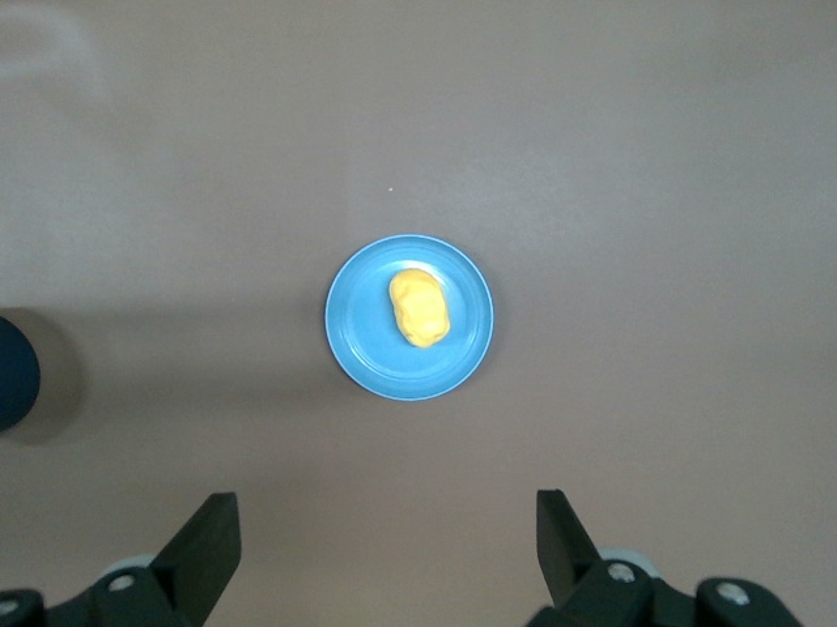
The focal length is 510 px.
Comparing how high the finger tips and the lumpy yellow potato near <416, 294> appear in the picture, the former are lower.
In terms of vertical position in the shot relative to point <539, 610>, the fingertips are further up.
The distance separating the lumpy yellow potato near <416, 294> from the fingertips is 410 mm.
